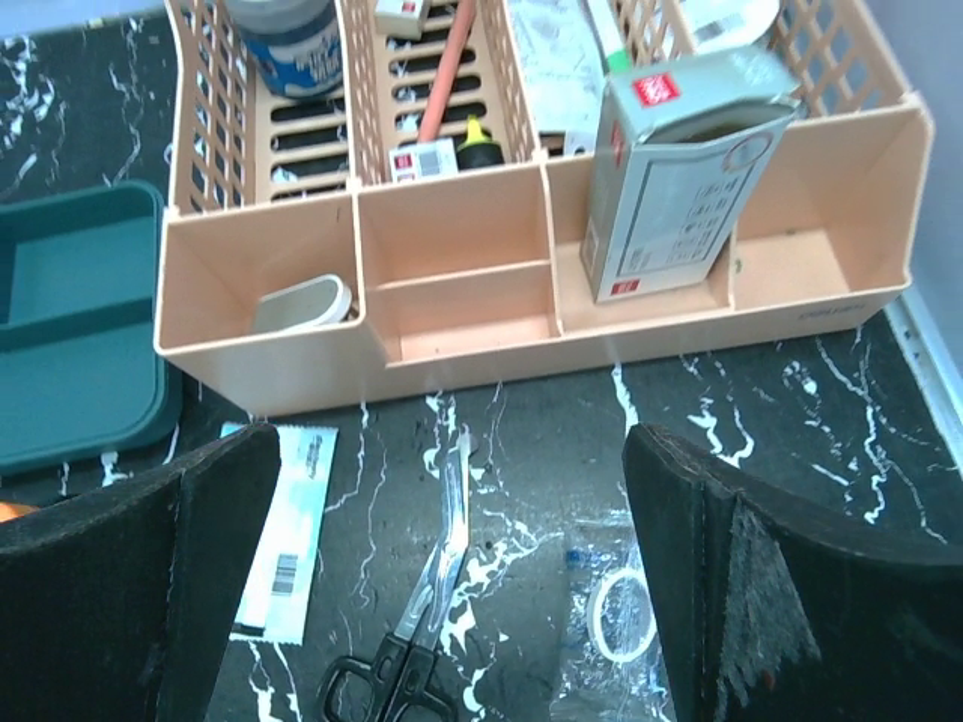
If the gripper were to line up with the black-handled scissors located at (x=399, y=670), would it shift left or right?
Measured against the claw, the black-handled scissors located at (x=399, y=670) lies left.
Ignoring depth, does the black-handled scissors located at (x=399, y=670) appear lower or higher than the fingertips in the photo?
The black-handled scissors located at (x=399, y=670) is lower in the photo.
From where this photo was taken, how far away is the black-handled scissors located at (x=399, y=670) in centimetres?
From the lens, the black-handled scissors located at (x=399, y=670) is about 26 cm away.
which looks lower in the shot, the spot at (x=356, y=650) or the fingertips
The spot at (x=356, y=650) is lower in the shot.
